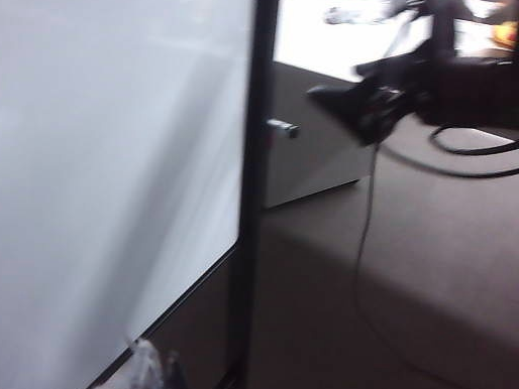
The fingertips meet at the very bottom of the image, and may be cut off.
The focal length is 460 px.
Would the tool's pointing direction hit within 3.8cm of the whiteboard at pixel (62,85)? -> No
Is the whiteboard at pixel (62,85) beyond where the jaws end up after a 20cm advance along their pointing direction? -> Yes
